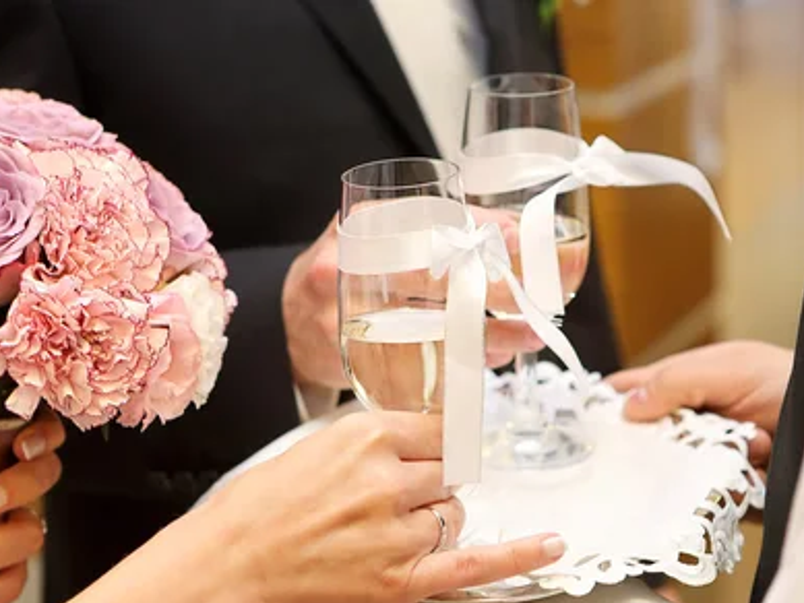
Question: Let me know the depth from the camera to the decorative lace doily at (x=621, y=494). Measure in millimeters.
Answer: 1124 mm, roughly.

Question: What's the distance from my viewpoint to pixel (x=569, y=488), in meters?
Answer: Roughly 1.139 m from the viewpoint.

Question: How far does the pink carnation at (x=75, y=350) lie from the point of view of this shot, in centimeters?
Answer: 100.5 cm, roughly.

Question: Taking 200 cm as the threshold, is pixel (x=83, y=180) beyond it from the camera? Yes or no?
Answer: no

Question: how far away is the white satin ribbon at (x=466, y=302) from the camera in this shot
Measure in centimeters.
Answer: It's 100.2 cm away.

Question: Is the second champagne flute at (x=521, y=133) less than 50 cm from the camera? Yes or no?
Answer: no

